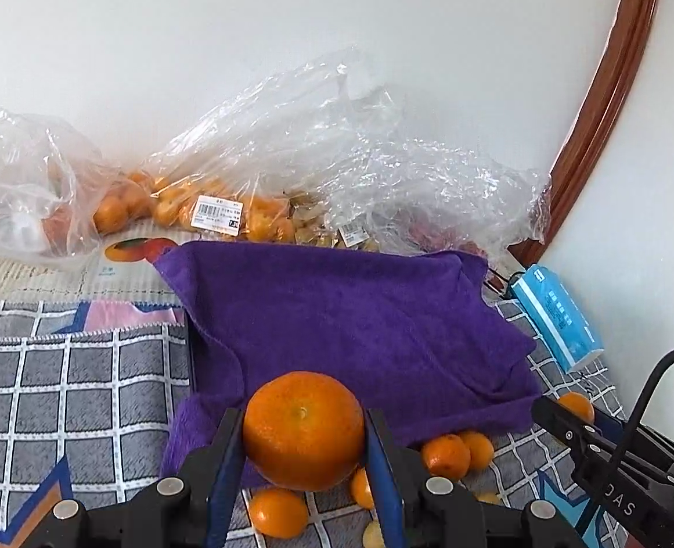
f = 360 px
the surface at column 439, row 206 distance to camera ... 420 millimetres
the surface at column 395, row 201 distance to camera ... 414 millimetres
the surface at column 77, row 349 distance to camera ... 219 millimetres
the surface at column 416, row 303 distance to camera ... 405 millimetres
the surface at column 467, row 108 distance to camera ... 503 millimetres
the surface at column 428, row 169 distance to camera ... 391 millimetres
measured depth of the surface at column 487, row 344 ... 377 millimetres
